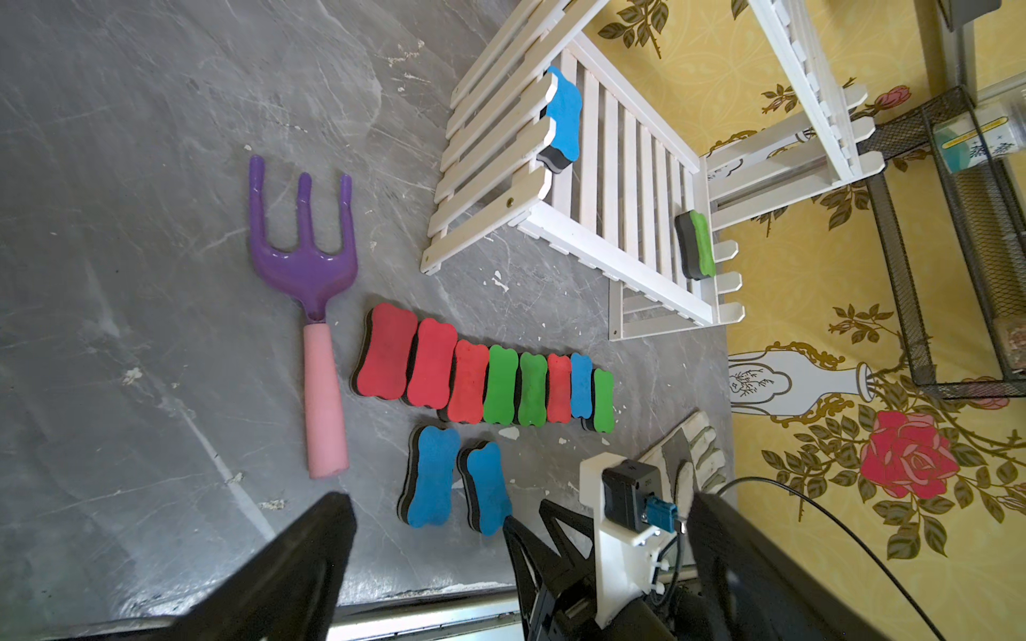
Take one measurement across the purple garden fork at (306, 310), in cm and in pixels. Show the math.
Actual size ≈ 20.6 cm
Edge pixels: (298, 183), (318, 478)
Size in the image = √((318 − 298)² + (478 − 183)²) = 296 px
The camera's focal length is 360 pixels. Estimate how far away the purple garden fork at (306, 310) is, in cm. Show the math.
Depth = focal length × actual size ÷ size in the image = 360 × 20.6 ÷ 296 = 25.1 cm
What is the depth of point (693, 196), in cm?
45.0
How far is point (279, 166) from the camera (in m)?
0.282
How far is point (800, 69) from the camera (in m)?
0.241
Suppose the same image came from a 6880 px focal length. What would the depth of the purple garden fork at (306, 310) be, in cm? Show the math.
Depth = focal length × actual size ÷ size in the image = 6880 × 20.6 ÷ 296 = 478.8 cm
